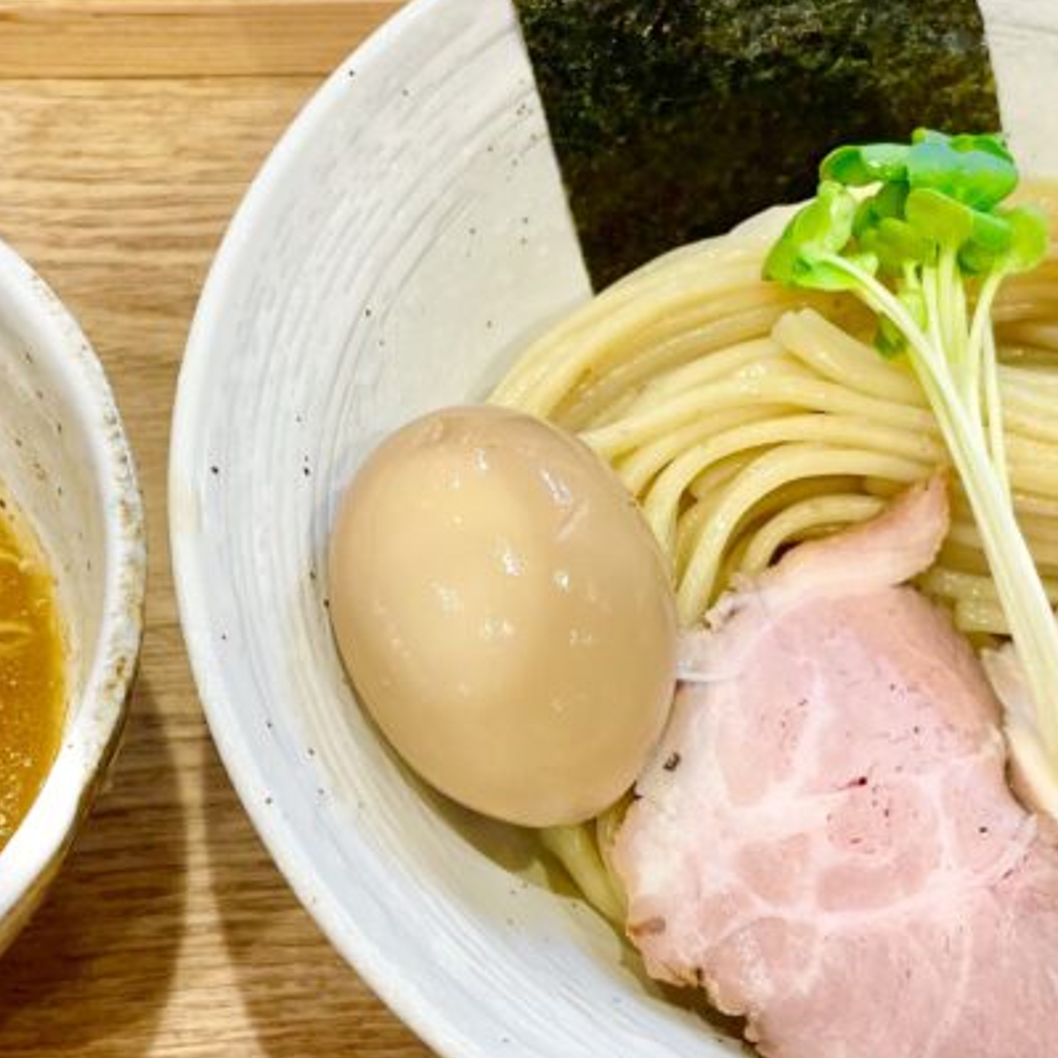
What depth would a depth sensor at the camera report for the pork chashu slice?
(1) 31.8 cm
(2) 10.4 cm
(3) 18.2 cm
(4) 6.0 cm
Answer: (1)
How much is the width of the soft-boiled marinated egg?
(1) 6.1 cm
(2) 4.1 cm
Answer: (2)
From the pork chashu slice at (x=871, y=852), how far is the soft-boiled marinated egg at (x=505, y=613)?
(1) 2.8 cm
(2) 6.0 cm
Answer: (2)
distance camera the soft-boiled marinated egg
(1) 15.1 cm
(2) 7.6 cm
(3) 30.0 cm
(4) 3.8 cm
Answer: (3)
